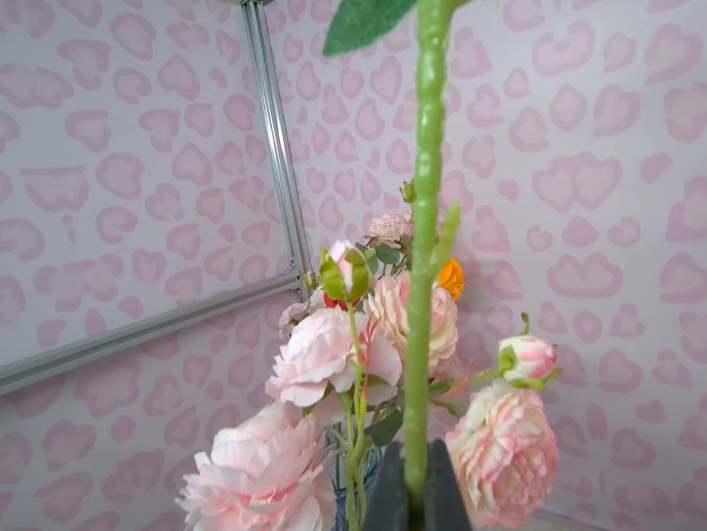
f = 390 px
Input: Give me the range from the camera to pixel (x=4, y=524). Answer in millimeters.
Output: 608 mm.
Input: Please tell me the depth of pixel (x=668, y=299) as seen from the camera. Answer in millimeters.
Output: 455 mm.
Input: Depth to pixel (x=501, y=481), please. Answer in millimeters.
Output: 201 mm.
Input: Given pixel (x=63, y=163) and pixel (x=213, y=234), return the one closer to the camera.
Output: Pixel (x=63, y=163).
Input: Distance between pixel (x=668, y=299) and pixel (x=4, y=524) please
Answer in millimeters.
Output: 924 mm.
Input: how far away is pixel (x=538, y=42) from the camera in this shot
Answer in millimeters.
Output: 504 mm.
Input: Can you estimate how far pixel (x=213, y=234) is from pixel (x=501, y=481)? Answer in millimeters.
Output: 711 mm.
